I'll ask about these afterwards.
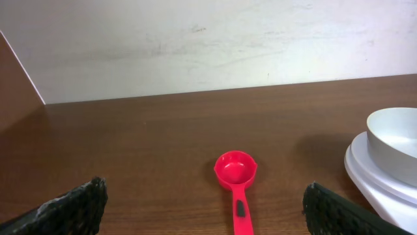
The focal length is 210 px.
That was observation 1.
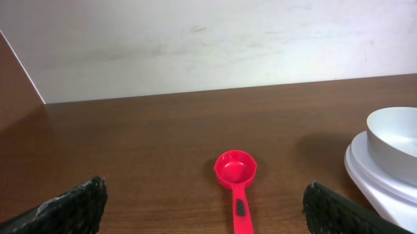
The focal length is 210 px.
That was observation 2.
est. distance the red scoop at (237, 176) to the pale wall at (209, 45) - 37.7 cm
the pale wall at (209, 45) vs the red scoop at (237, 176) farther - The pale wall
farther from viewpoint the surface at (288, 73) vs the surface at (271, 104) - The surface at (288, 73)
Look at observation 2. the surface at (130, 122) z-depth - 49.5 cm
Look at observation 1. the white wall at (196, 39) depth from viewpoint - 55.4 cm
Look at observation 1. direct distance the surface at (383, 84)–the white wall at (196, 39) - 50.4 cm
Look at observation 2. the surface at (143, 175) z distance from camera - 34.2 cm
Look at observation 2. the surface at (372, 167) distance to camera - 25.9 cm
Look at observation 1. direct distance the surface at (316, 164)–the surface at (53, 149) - 49.8 cm
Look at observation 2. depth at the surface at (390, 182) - 24.0 cm
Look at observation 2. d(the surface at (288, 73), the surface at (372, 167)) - 38.4 cm
